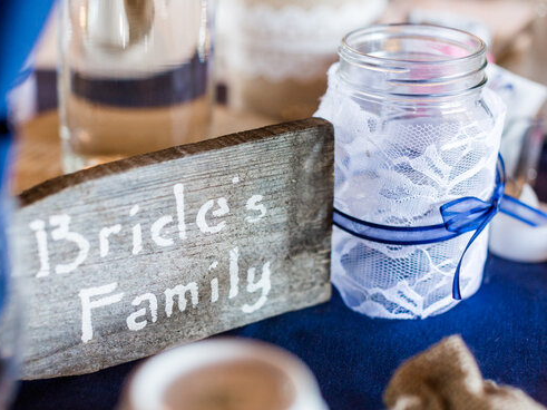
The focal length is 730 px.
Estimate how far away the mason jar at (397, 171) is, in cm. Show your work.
Opposite edges: (408, 23), (408, 319)
Physical span ≈ 17.5 cm
Span in the image = 319 - 23 = 296 px
Depth = focal length × physical span / span in the image = 730 × 17.5 / 296 = 43.2 cm
